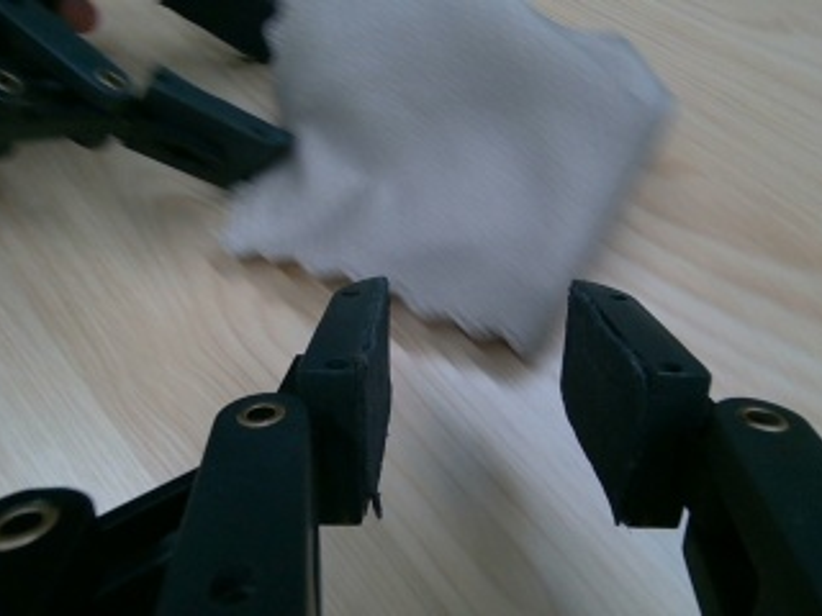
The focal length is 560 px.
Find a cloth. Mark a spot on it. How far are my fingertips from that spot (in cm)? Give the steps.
Where the fingertips would meet: pixel (477, 340), depth: about 11.2 cm
Cloth: pixel (473, 114), depth: about 14.3 cm
Forward = object depth - fingertip depth = 14.3 - 11.2 = 3.1 cm
Right of the fingertips: about 0.2 cm
Down from the fingertips: about -5.6 cm
Distance = sqrt(forward^2 + right^2 + down^2) = sqrt(3.1^2 + 0.2^2 + (-5.6)^2) = 6.4 cm
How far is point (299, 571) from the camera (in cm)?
4.8
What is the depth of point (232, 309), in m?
0.150
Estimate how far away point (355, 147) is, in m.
0.152
